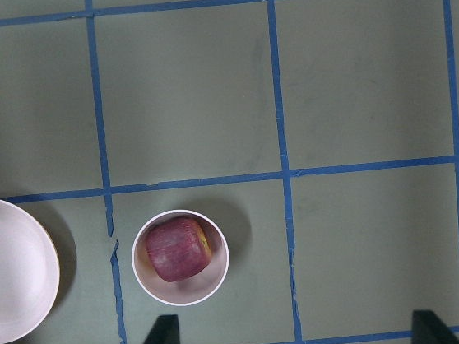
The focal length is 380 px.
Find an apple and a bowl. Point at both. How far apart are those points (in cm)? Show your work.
Apple: pixel (178, 248), depth: about 47.0 cm
Bowl: pixel (192, 290), depth: about 49.5 cm
Offset across the image: about 5.9 cm
Depth offset = 49.5 - 47.0 = 2.5 cm
Distance = sqrt(offset across the image^2 + depth offset^2) = sqrt(5.9^2 + 2.5^2) = 6.4 cm
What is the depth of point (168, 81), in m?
0.508
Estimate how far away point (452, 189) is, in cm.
51.9
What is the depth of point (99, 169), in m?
0.513
